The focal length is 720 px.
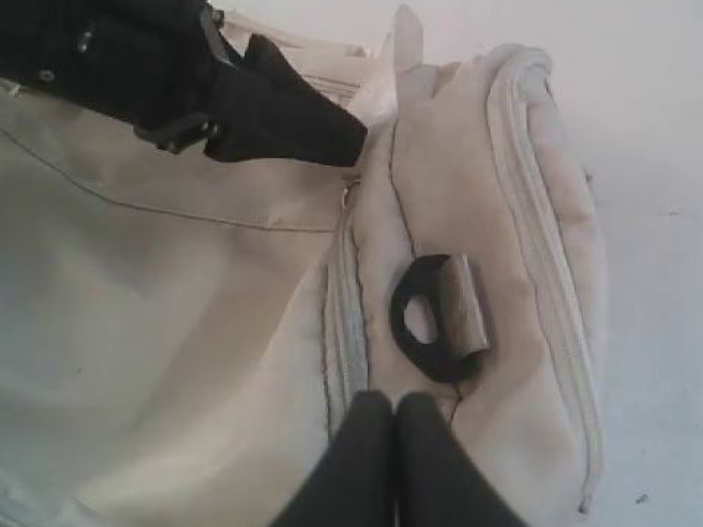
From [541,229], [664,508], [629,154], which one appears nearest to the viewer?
[541,229]

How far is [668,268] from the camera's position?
1.425 feet

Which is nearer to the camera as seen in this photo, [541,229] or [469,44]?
[541,229]

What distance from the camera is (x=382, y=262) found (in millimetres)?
334

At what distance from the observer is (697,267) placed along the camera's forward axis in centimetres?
43.4

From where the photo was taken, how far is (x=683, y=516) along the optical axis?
0.358 metres

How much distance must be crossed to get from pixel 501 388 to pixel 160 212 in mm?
251

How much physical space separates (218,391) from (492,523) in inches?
12.83

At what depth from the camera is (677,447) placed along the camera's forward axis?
1.234 ft

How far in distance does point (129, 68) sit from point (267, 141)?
6.4 centimetres

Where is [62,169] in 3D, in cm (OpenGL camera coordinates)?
(-17.3, 5.7, -44.5)

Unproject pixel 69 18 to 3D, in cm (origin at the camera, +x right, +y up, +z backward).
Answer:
(-10.7, 9.3, -28.1)

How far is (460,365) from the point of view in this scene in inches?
11.79

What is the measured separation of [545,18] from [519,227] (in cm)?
33.1

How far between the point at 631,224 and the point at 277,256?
22.4 cm

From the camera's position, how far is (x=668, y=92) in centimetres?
51.2

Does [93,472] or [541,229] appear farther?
[93,472]

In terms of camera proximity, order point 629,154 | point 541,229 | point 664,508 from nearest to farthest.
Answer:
1. point 541,229
2. point 664,508
3. point 629,154

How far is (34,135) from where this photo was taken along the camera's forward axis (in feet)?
1.442

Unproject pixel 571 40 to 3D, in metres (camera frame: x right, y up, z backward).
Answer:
(0.169, 0.172, -0.548)

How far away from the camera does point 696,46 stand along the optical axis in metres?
0.536

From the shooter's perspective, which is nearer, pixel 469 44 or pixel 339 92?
pixel 339 92

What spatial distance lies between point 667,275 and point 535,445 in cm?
21.8
